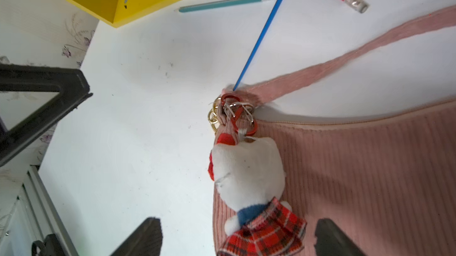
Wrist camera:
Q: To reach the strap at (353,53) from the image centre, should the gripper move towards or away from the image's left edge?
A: Away from.
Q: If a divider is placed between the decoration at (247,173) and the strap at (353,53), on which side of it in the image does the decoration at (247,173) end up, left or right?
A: Left.
